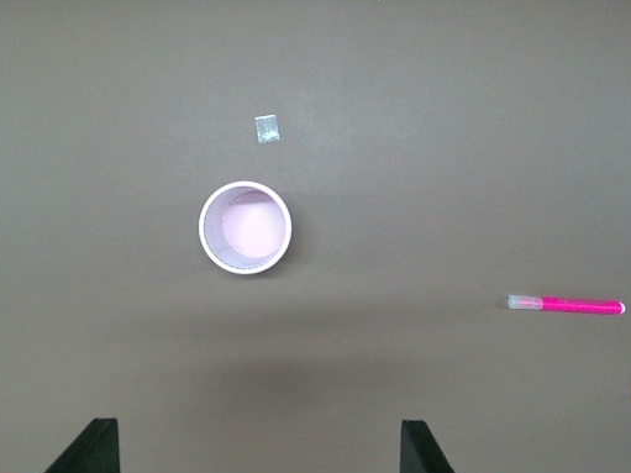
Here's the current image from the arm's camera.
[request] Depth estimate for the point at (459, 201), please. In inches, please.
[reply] The distance from the camera to the point at (459, 201) is 21.9 inches.
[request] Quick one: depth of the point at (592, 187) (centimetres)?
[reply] The point at (592, 187) has a depth from the camera of 55.9 centimetres.
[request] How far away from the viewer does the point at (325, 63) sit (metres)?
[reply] The distance from the camera to the point at (325, 63) is 0.543 metres.
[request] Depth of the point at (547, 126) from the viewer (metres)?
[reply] The point at (547, 126) appears at a camera distance of 0.553 metres.
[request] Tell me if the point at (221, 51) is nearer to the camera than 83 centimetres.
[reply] Yes.
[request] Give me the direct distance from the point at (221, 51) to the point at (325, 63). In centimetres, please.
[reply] A straight line from the point at (221, 51) to the point at (325, 63) would be 11.8 centimetres long.
